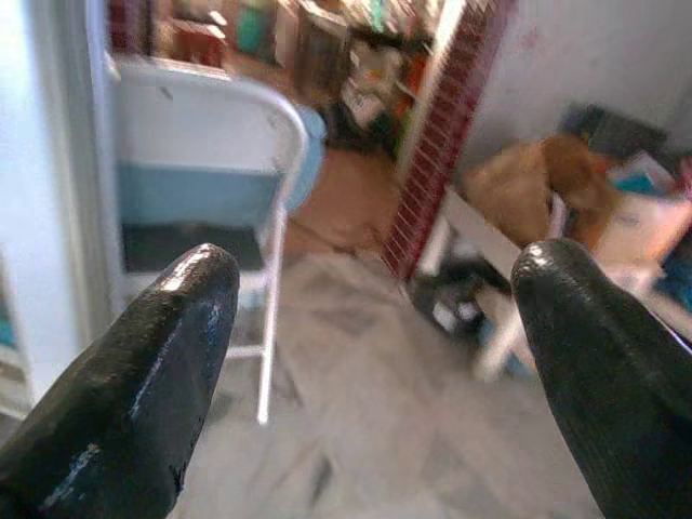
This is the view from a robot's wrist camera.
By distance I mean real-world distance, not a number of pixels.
distance the point at (438, 159) to the point at (266, 336):
31.1 inches
the point at (569, 202) distance from viewpoint:
40.1 inches
deeper object, the point at (266, 336) vs the point at (438, 159):
The point at (438, 159)
the point at (651, 233) z-depth:
42.8 inches
